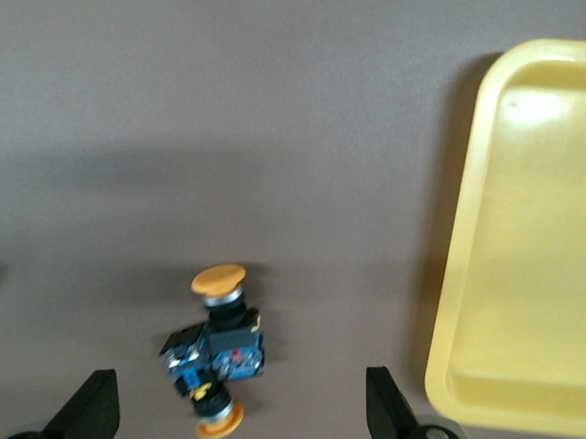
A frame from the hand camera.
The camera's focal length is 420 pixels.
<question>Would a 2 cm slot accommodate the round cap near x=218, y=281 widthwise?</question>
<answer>no</answer>
